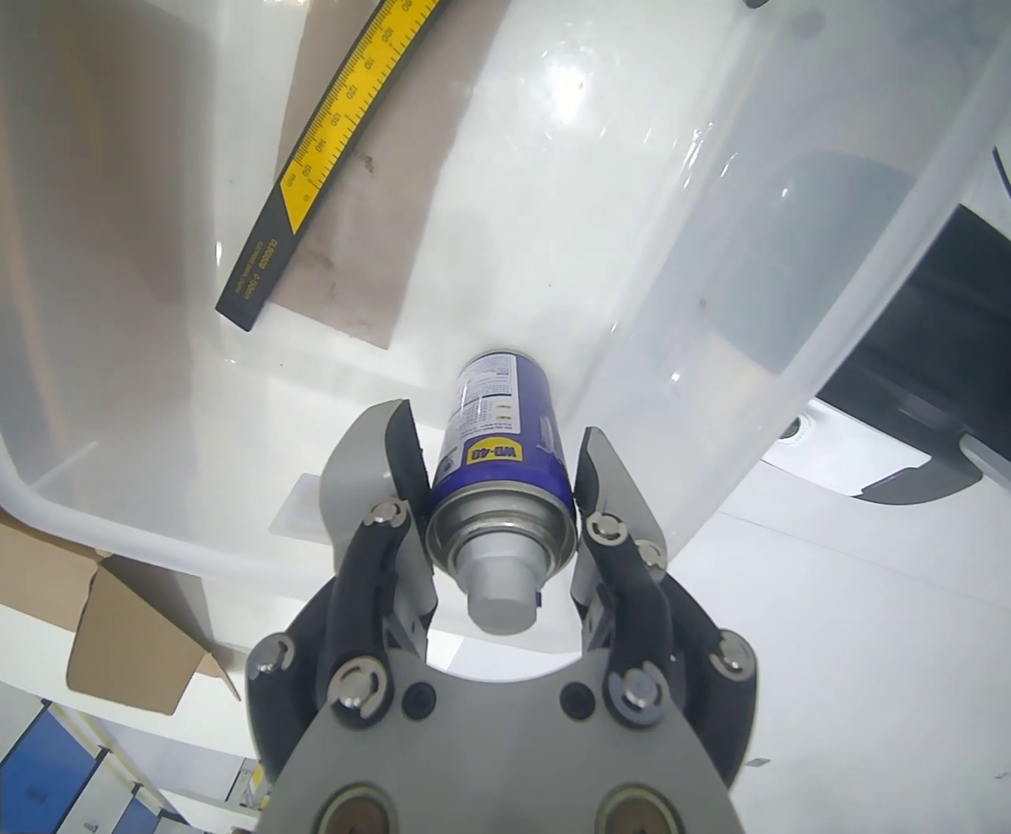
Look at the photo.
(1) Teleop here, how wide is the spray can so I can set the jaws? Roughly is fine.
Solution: ~41 mm
